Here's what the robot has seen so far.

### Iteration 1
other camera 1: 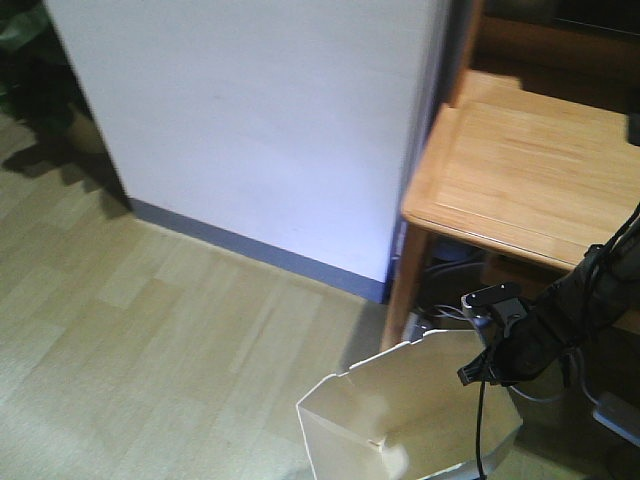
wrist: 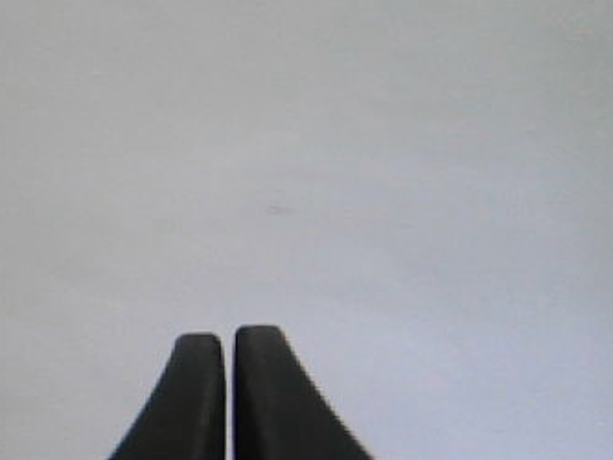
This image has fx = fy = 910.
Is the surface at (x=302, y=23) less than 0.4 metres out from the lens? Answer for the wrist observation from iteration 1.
No
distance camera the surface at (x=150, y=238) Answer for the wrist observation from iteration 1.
1.085 metres

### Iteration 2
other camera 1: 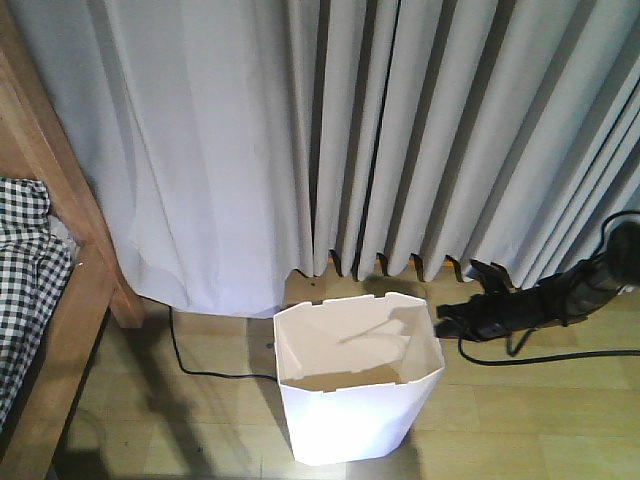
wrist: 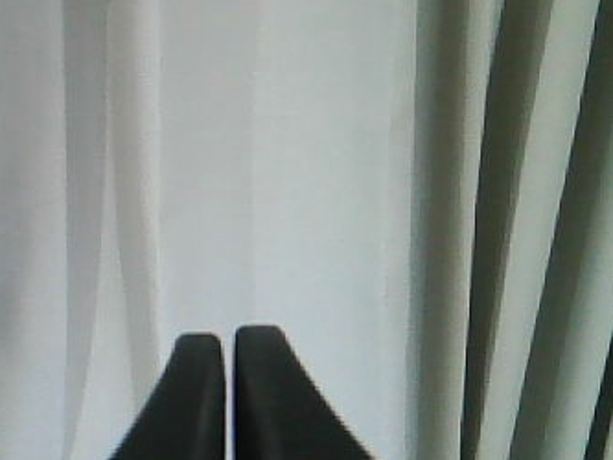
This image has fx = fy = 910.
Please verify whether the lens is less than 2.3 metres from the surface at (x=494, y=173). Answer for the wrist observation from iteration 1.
Yes
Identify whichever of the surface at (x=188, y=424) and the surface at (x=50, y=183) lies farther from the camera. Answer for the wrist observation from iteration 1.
The surface at (x=50, y=183)
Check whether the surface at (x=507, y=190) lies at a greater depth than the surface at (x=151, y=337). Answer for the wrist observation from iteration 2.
Yes
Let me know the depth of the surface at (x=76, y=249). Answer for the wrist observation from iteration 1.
1.127 metres
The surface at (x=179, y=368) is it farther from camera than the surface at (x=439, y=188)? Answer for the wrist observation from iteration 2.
No
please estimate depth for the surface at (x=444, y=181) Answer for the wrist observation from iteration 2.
0.917 metres
